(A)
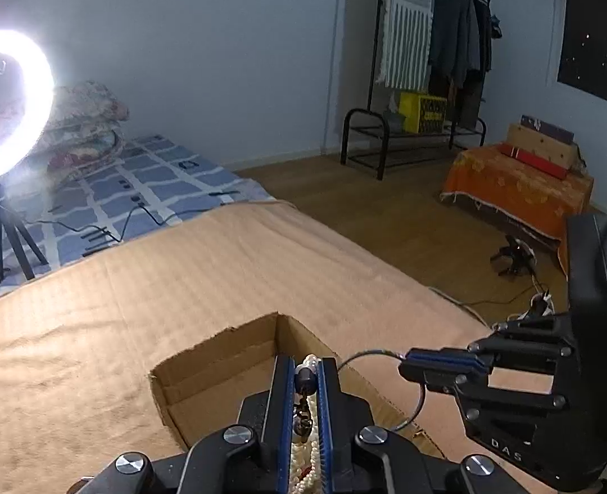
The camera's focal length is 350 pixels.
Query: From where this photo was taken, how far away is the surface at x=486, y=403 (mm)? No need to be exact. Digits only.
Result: 154
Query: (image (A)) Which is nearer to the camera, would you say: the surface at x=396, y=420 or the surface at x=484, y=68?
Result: surface at x=396, y=420
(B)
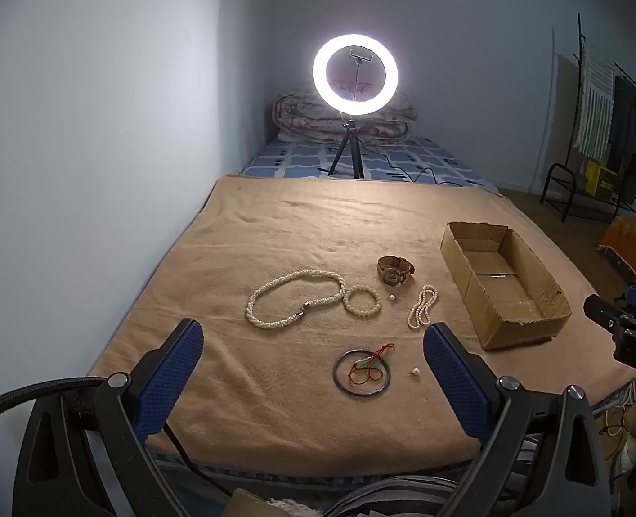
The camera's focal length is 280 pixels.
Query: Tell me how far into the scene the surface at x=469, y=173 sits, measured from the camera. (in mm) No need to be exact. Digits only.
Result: 1066
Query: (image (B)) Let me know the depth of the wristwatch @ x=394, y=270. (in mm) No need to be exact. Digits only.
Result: 436
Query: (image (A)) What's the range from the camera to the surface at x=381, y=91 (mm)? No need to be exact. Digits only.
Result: 2251
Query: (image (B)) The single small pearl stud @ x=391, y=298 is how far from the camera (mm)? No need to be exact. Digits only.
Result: 414
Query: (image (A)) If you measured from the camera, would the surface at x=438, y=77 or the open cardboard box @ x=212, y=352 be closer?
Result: open cardboard box @ x=212, y=352
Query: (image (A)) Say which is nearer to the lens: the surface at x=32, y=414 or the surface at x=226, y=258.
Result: surface at x=32, y=414
